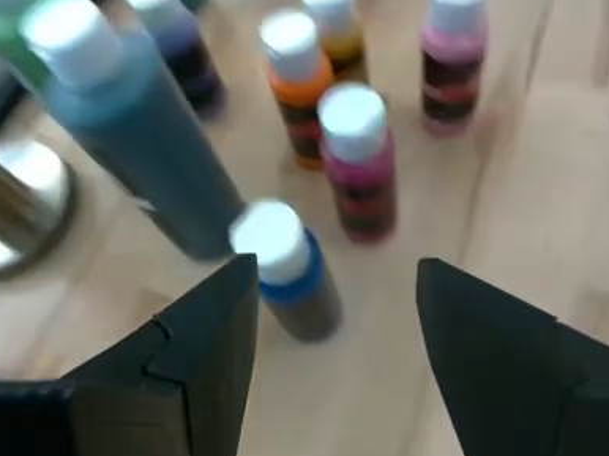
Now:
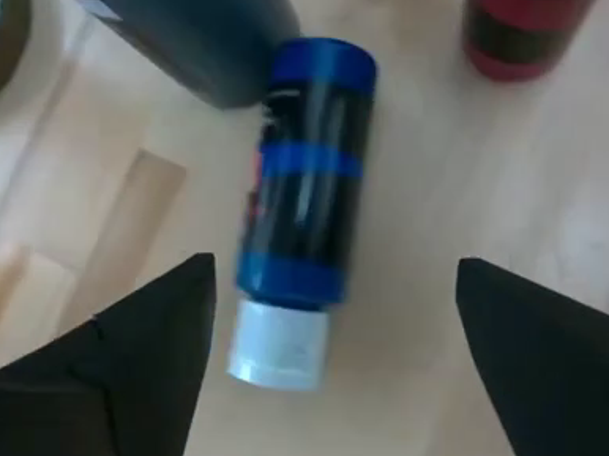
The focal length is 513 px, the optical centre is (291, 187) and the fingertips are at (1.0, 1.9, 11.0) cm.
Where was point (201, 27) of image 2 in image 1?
[193, 213]
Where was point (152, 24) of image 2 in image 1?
[171, 213]
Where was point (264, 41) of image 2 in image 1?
[224, 221]
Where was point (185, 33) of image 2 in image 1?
[185, 216]
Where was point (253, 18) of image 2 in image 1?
[220, 208]
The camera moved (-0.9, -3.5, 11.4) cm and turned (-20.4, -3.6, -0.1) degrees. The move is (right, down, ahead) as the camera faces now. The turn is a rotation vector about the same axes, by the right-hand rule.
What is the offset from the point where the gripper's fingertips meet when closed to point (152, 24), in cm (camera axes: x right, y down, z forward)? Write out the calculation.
Match in image 1: (171, 213)
Lens distortion: small
With the camera's turn undone = (171, 213) rotated by (20.4, 3.6, 0.1) degrees = (200, 26)
Disparity in x = 200 - 152 = 48 px
Pixels from centre = 200 - 291 = -91 px
Depth = (focal length * move right - pixels from centre * move ahead) / disparity = (513 * (-0.9) - (-91) * 11.4) / 48 = (-461.7 - (-1037.4)) / 48 = 575.7 / 48 = 12.0 cm
Right of the camera = (x - centre x) * depth / focal length = (152 - 291) * 12.0 / 513 = -3.3 cm
Down from the camera = (y - centre y) * depth / focal length = (24 - 187) * 12.0 / 513 = -3.8 cm
From the fingertips = (right, down, depth) - fingertips = (-3.3, -3.8, 12.0) - (1.0, 1.9, 11.0) = (-4.3, -5.7, 1.0) cm
Would closing now pinch that exact spot? no
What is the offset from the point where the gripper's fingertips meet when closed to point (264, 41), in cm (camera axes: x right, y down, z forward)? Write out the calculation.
Match in image 1: (224, 221)
Lens distortion: small
With the camera's turn undone = (224, 221) rotated by (20.4, 3.6, 0.1) degrees = (255, 34)
Disparity in x = 255 - 264 = -9 px, too small to triangulate
Depth ≈ 15.4 cm
Right of the camera = (x - centre x) * depth / focal length = (264 - 291) * 15.4 / 513 = -0.8 cm
Down from the camera = (y - centre y) * depth / focal length = (41 - 187) * 15.4 / 513 = -4.4 cm
From the fingertips = (right, down, depth) - fingertips = (-0.8, -4.4, 15.4) - (1.0, 1.9, 11.0) = (-1.8, -6.3, 4.4) cm
Would closing now pinch that exact spot? no
